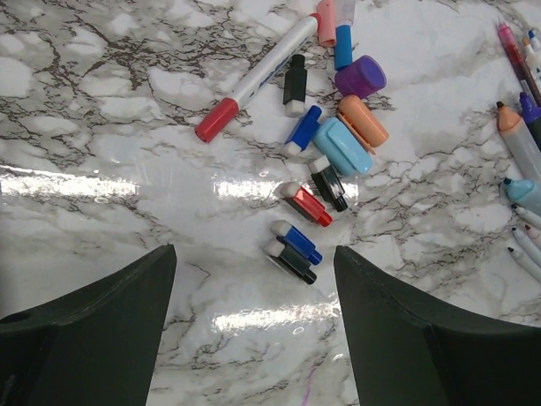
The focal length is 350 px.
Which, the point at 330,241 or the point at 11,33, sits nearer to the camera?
the point at 11,33

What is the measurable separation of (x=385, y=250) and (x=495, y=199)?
135mm

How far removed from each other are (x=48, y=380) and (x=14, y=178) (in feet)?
0.517

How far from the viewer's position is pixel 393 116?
27.7 centimetres

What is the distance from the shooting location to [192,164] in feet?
0.712

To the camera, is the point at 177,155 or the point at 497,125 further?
the point at 497,125

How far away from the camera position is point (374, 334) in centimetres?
9.5

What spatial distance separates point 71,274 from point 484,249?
1.083 feet

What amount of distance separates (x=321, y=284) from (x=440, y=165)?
0.489ft

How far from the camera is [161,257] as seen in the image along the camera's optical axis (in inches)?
5.13

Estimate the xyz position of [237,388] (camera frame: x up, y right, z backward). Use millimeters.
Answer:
(-122, -21, -222)

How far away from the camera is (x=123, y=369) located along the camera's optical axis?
97 mm

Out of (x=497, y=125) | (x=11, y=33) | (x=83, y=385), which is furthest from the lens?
(x=497, y=125)

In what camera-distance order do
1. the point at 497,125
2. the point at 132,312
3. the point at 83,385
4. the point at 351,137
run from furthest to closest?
the point at 497,125 → the point at 351,137 → the point at 132,312 → the point at 83,385

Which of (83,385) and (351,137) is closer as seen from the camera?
(83,385)

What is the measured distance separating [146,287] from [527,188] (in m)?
0.337

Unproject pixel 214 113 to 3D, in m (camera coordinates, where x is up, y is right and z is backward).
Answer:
(0.055, -0.034, -0.214)

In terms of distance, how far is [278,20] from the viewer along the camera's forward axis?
0.796 feet

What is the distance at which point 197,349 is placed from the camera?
21.4 centimetres

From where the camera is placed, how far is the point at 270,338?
232mm

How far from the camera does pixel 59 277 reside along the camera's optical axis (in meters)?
0.188

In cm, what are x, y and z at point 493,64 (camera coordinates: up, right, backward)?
(13.0, 20.9, -32.4)

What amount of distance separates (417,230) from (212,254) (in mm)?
170
